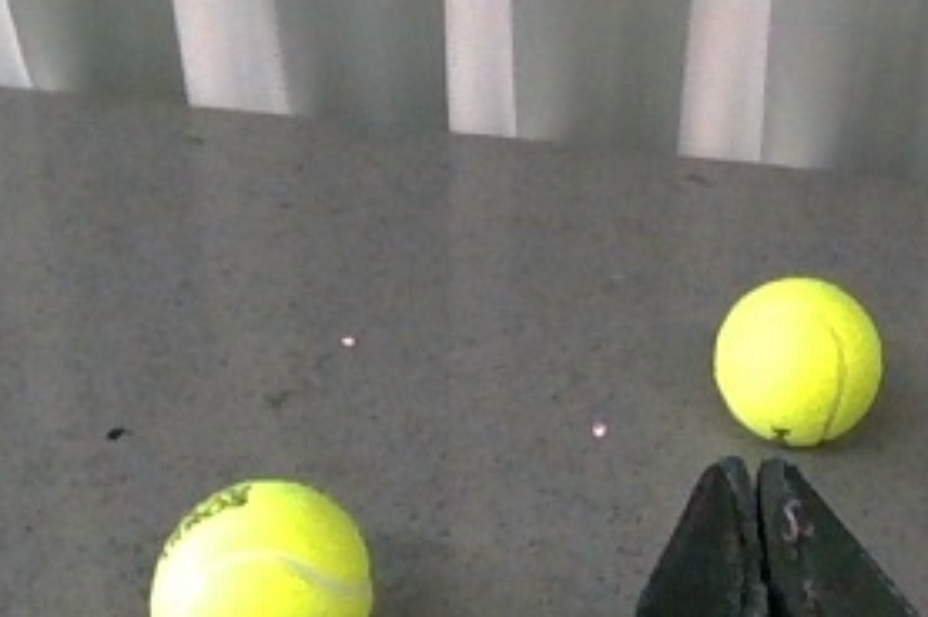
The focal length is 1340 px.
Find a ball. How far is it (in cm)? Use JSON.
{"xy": [262, 575], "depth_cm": 38.8}
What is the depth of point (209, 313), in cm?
59.7
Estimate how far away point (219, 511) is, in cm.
40.4
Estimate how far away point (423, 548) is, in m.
0.48
